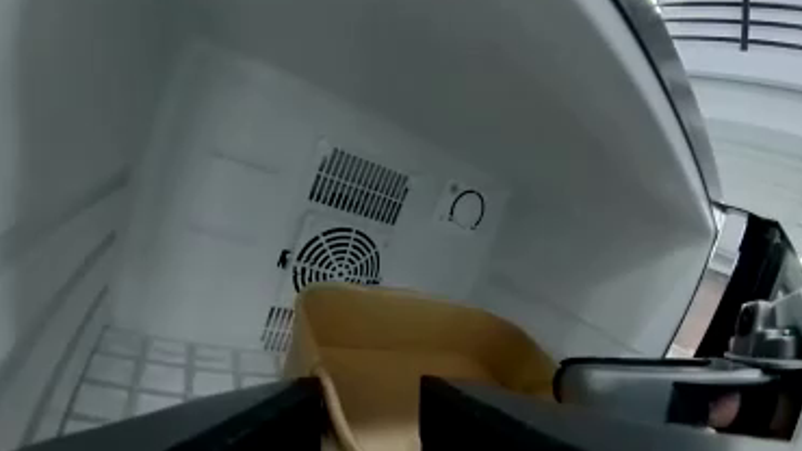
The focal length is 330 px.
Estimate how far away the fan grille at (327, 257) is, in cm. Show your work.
Actual size ≈ 7.2 cm
Opposite edges: (296, 261), (378, 252)
Apparent size = √((378 − 296)² + (261 − 252)²) = 82 px
Depth = focal length × actual size / apparent size = 330 × 7.2 / 82 = 29.0 cm
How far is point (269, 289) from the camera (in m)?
0.271
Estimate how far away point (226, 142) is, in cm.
22.5
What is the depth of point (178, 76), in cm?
19.5
